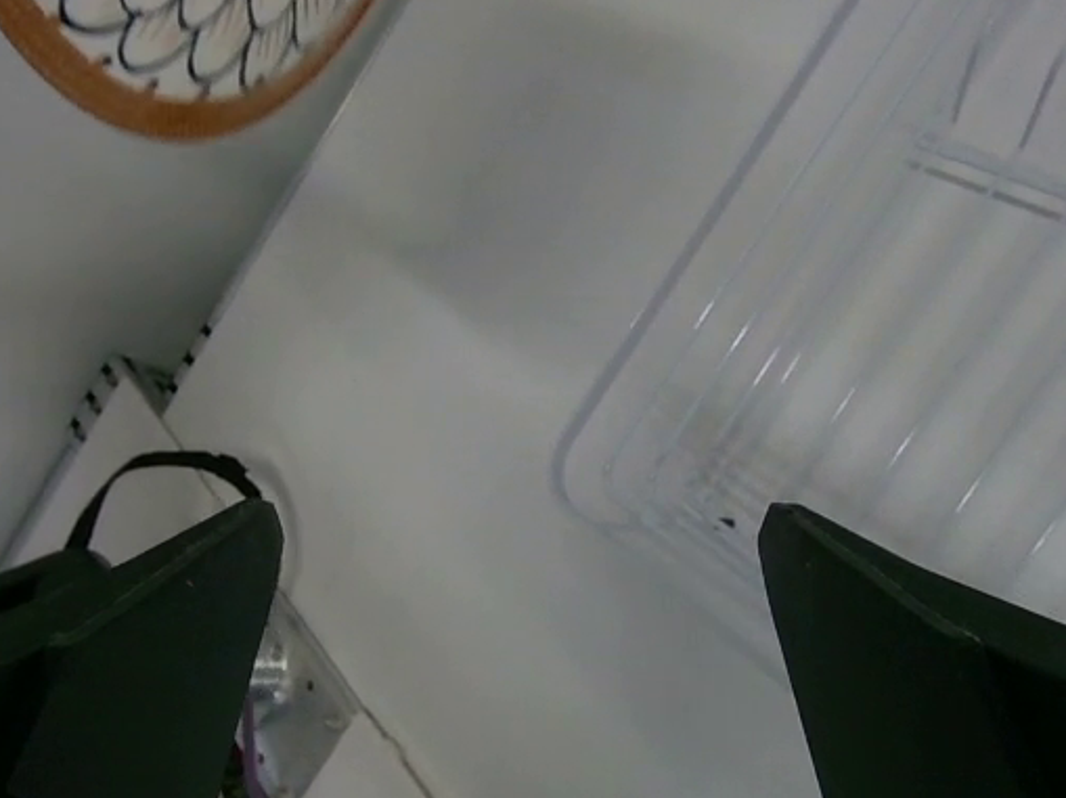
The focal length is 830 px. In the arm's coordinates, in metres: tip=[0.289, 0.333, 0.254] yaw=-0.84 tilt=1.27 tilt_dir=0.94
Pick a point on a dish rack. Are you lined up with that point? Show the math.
Dish rack: pixel (912, 334)
Spot straight below the gripper: (862, 625)
Gap right in the image ≈ 0.041 m
Gap up in the image ≈ 0.125 m
Image right, in the arm's axes = (cos(yaw), sin(yaw)) = (cos(-0.84), sin(-0.84)) = (0.667, -0.745)
Image up, in the arm's axes = (-sin(yaw), cos(yaw)) = (0.745, 0.667)
Move = gap right · image right + gap up · image up = 0.041 · (0.667, -0.745) + 0.125 · (0.745, 0.667) = (0.120, 0.053) m
New position = tip + move = (0.289, 0.333) + (0.120, 0.053) = (0.409, 0.386) m
Distance to move = √(0.120² + 0.053²) = 0.131 m
Lined up (within 0.02 m)? 0.131 ≥ 0.02, so no
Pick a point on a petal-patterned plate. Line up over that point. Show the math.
Petal-patterned plate: pixel (174, 13)
Spot straight below the gripper: (862, 625)
Gap right in the image ≈ -0.100 m
Gap up in the image ≈ 0.157 m
Image right, in the arm's axes = (cos(yaw), sin(yaw)) = (cos(-0.84), sin(-0.84)) = (0.667, -0.745)
Image up, in the arm's axes = (-sin(yaw), cos(yaw)) = (0.745, 0.667)
Move = gap right · image right + gap up · image up = -0.100 · (0.667, -0.745) + 0.157 · (0.745, 0.667) = (0.050, 0.179) m
New position = tip + move = (0.289, 0.333) + (0.050, 0.179) = (0.339, 0.512) m
Distance to move = √(0.050² + 0.179²) = 0.186 m
Lined up before moving (within 0.02 m)? 0.186 ≥ 0.02, so no
